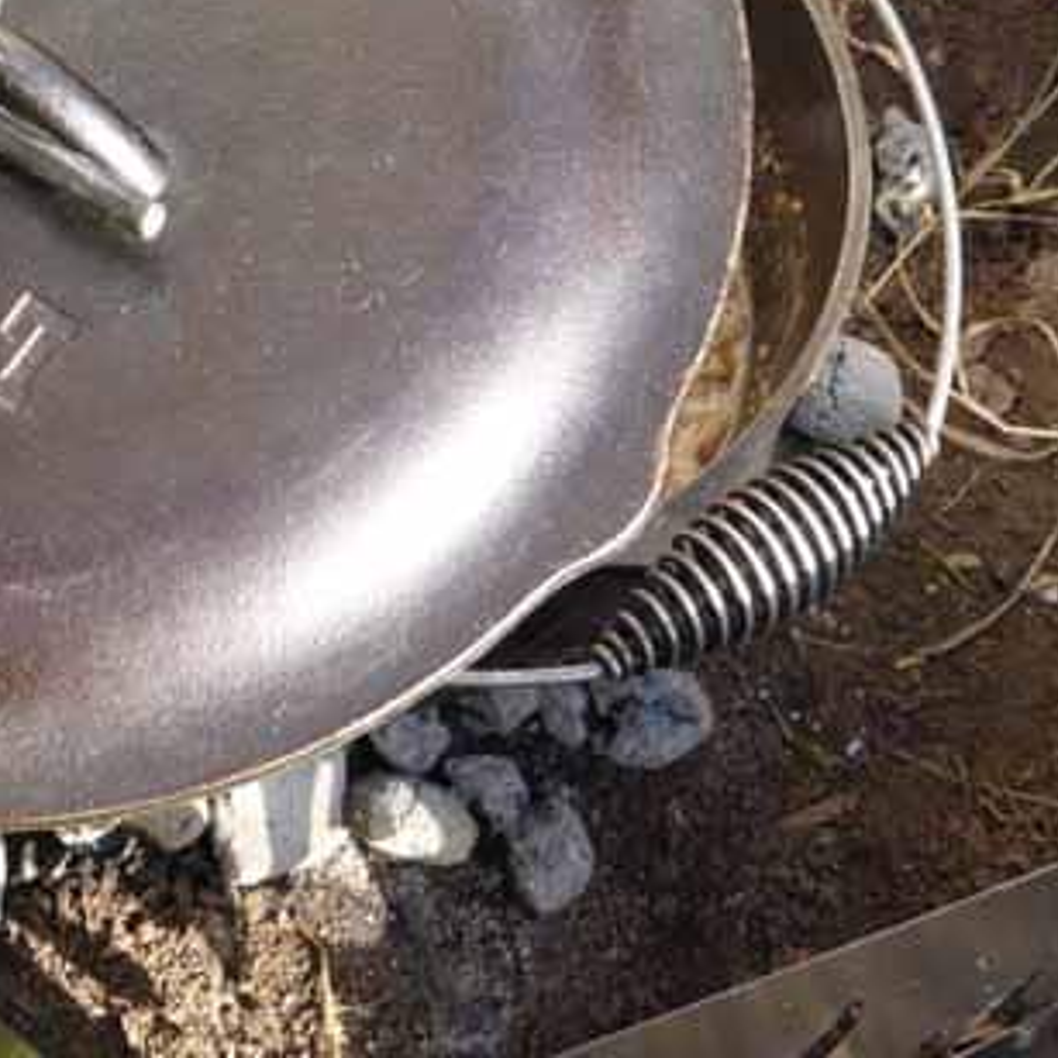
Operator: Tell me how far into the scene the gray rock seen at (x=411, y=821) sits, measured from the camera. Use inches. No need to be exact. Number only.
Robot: 36
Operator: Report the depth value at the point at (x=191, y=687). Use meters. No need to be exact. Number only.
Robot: 0.65
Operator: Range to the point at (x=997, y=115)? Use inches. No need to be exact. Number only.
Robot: 42
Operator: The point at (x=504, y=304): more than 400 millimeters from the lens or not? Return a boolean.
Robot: true
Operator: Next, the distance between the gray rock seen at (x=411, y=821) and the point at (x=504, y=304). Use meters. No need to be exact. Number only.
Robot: 0.29
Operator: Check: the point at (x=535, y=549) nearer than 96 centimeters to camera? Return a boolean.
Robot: true
